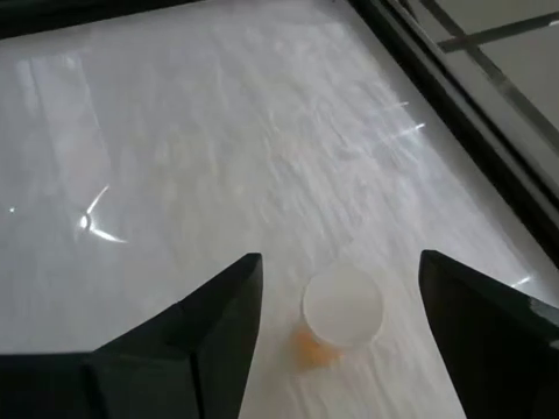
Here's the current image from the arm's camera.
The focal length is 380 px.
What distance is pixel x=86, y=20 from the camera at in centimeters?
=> Close to 24.4 cm.
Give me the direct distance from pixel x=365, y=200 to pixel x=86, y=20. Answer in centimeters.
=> 20.5 cm
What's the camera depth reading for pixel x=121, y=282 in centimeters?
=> It's about 16.9 cm away.
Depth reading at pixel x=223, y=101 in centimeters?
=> The camera is 21.7 cm from pixel x=223, y=101.
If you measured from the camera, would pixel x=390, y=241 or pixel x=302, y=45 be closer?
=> Should be pixel x=390, y=241.
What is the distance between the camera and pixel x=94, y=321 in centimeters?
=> Roughly 16.2 cm.
